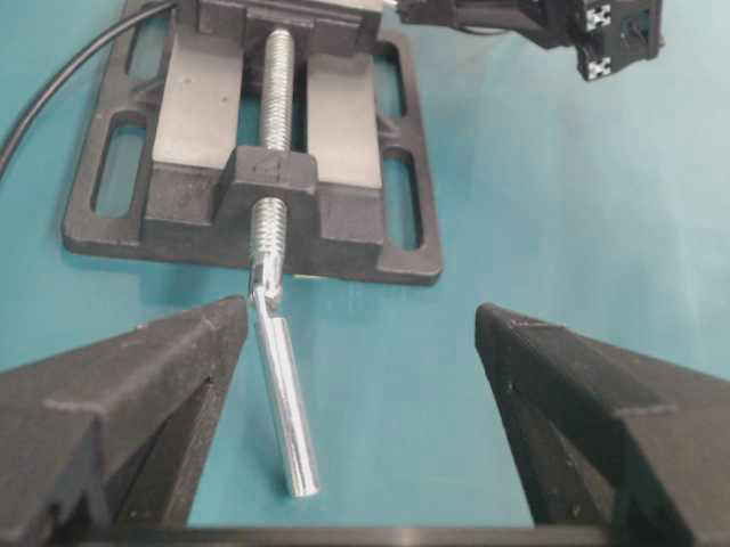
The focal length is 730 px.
the spot at column 708, row 213 range from camera (millimetres) = 415
deeper of the spot at column 641, row 465 and the spot at column 260, row 427 = spot at column 260, row 427
the spot at column 509, row 512/the spot at column 452, row 165 closer to camera = spot at column 509, row 512
the spot at column 282, row 368 z distance from camera (millimetres) = 250
depth reading for the spot at column 23, row 56 (millimetres) = 366
